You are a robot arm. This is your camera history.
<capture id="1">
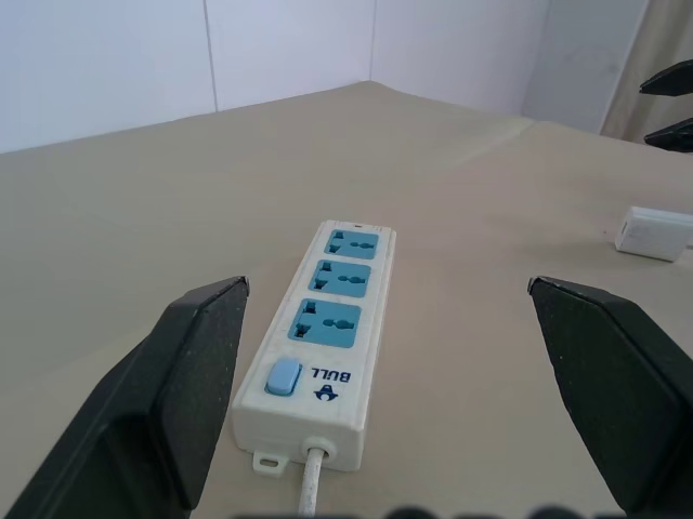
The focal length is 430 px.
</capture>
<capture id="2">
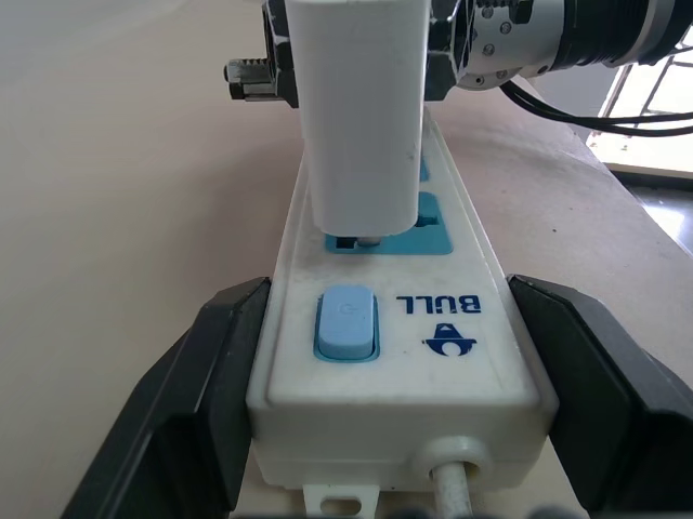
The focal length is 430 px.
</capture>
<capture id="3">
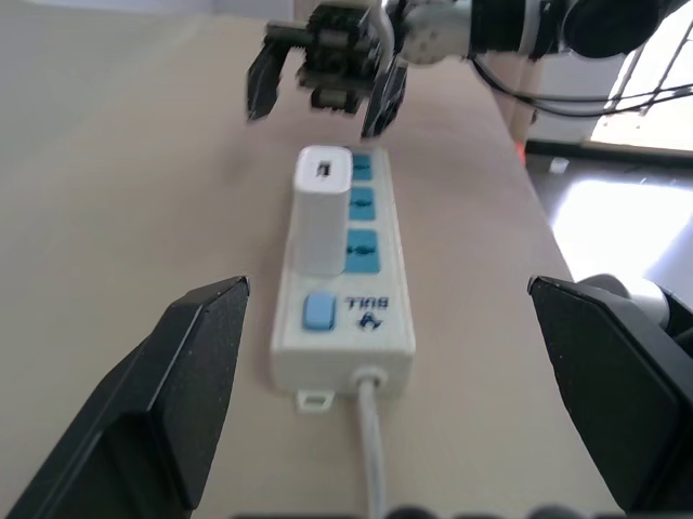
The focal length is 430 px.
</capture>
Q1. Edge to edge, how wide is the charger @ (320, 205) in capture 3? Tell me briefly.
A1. About 2.3 centimeters across.

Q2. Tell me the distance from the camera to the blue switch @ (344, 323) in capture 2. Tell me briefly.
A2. Around 8.5 centimeters.

